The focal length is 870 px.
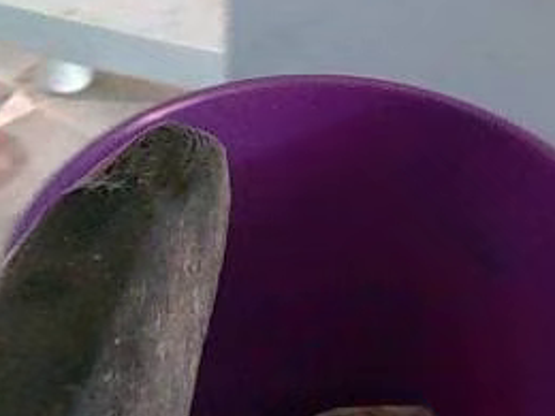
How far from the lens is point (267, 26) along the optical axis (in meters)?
0.576

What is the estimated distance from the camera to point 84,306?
0.220 ft

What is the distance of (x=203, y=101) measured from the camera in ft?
1.460

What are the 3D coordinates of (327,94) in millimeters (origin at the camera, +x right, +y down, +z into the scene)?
(27, -61, 462)

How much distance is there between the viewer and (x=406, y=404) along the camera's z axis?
22.45 inches

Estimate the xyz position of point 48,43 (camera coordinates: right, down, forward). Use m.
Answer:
(-0.198, -0.145, 0.773)

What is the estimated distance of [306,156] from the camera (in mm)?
484

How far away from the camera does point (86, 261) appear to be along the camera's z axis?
7.1 centimetres

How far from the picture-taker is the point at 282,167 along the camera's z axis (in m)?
0.486

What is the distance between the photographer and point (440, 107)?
0.454 meters

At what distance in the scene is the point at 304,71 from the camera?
581mm

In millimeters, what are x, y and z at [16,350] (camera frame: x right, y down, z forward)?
(-18, 10, 64)
